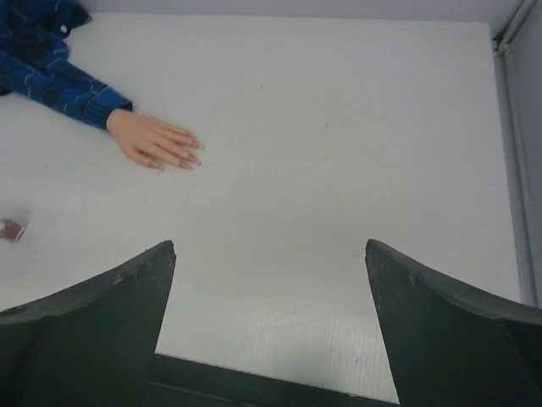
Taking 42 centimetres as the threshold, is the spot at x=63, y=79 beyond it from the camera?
yep

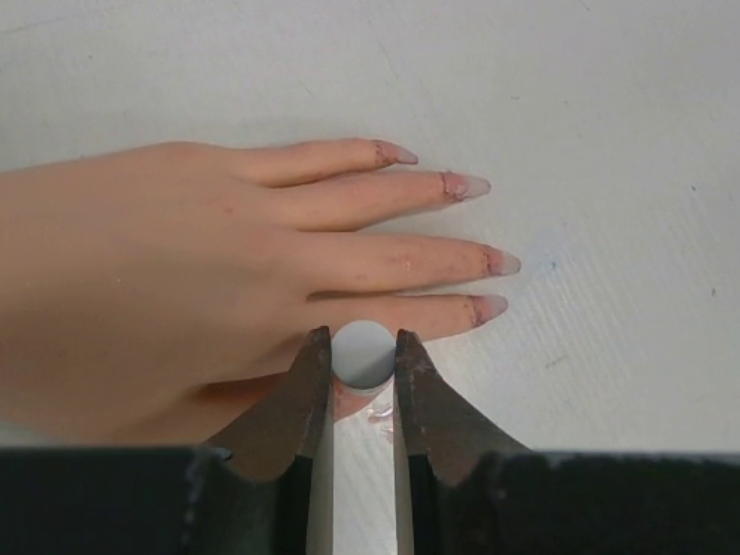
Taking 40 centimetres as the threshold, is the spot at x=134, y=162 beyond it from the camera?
nope

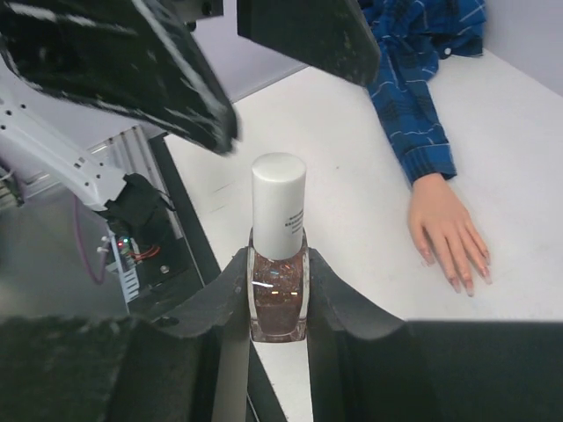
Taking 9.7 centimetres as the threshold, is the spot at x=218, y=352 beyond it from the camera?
nope

